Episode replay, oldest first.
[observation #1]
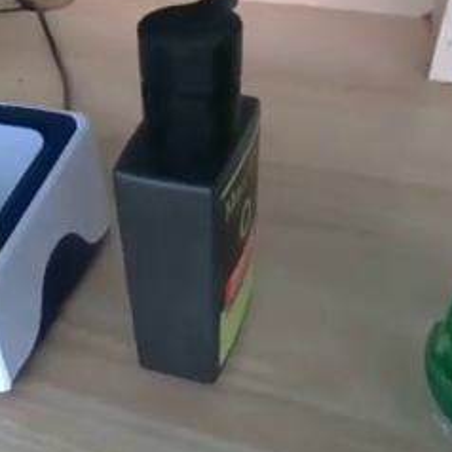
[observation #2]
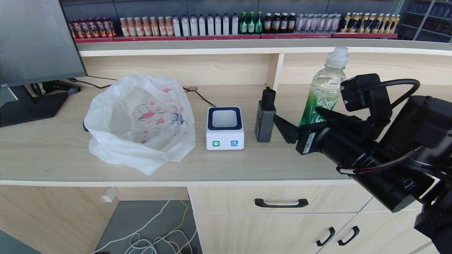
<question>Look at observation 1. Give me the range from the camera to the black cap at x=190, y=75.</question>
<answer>The distance from the camera to the black cap at x=190, y=75 comes out to 0.174 meters.</answer>
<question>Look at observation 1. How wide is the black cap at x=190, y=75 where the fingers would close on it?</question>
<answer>To grasp the black cap at x=190, y=75, the gripper must open about 0.028 meters.</answer>
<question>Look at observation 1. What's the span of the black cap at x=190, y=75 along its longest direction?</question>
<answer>Along its longest axis, the black cap at x=190, y=75 measures 0.046 meters.</answer>
